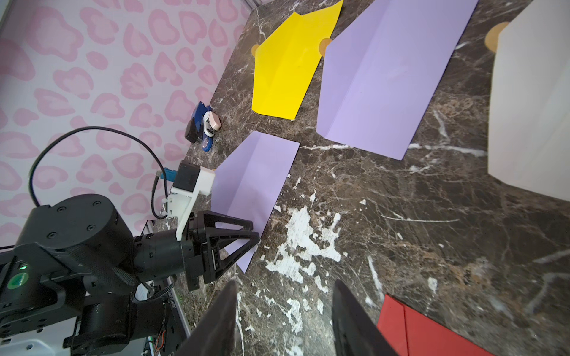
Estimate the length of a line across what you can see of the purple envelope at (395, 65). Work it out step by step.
True span ≈ 15.0 cm
Opposite edges: (336, 37), (436, 85)
Span in pixels = sqrt((436 - 336)^2 + (85 - 37)^2) = 111 px
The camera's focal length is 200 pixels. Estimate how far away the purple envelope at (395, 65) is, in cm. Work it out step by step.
Distance from the camera = focal length * true span / span in pixels = 200 * 15.0 / 111 = 27.0 cm
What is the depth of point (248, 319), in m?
0.298
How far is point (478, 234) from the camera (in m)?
0.174
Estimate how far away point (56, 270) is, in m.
0.192
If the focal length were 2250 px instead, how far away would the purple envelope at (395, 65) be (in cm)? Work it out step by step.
Distance from the camera = focal length * true span / span in pixels = 2250 * 15.0 / 111 = 304.1 cm
